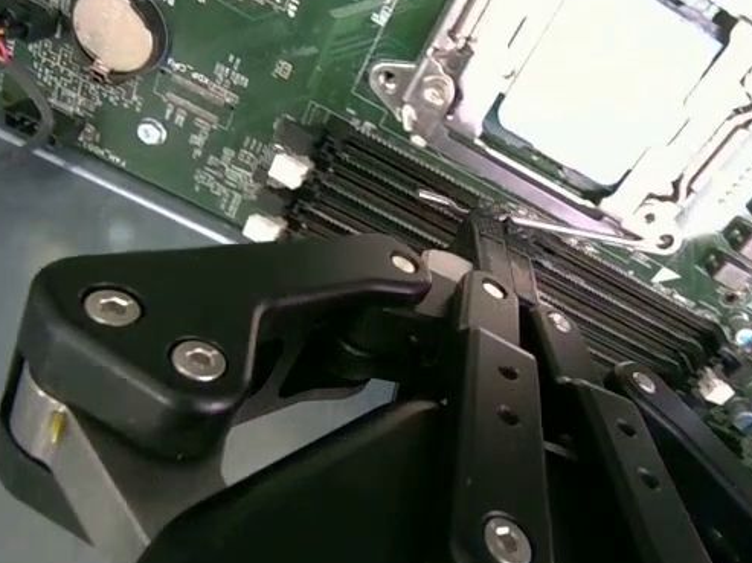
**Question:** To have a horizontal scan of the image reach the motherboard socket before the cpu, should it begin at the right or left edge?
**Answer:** left

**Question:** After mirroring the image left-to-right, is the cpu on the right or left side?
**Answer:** left

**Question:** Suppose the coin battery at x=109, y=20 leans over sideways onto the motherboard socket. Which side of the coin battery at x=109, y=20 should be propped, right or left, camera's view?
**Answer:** right

